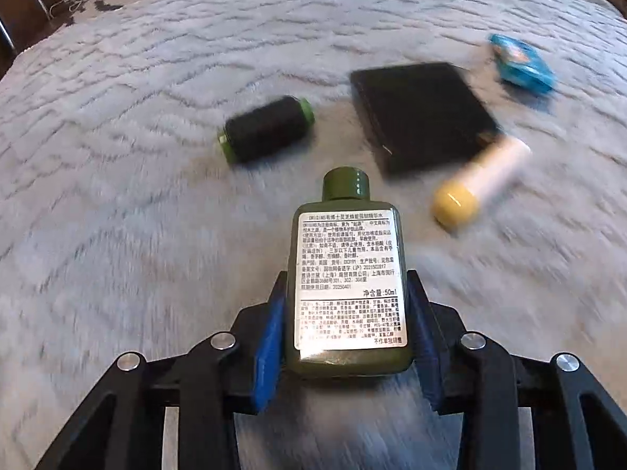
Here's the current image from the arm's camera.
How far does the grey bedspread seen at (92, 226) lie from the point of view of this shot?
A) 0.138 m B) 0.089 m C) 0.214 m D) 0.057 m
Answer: A
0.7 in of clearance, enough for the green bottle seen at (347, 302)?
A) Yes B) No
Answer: B
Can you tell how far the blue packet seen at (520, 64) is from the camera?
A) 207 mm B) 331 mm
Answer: A
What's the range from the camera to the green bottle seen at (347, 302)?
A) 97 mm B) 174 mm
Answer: A
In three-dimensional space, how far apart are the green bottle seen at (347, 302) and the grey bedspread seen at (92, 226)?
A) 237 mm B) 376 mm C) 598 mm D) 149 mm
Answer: D
